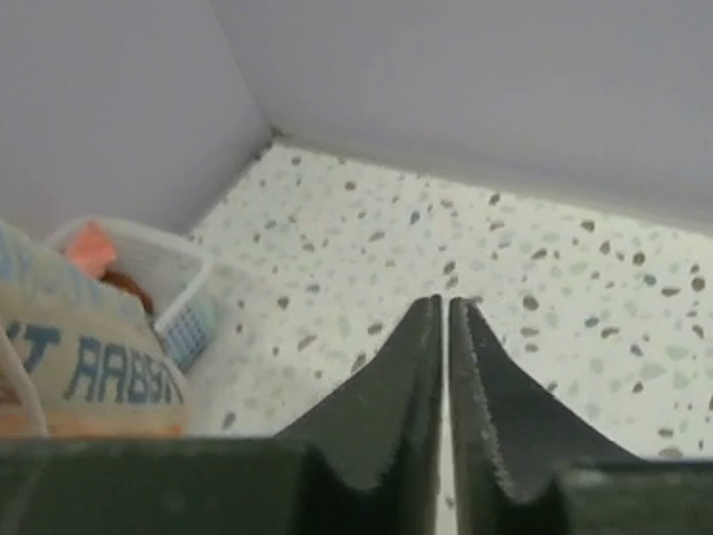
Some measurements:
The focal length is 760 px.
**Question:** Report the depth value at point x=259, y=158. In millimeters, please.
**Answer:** 1138 millimeters

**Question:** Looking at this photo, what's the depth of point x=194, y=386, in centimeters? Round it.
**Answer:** 87 centimeters

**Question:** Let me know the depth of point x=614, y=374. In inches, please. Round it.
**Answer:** 28 inches

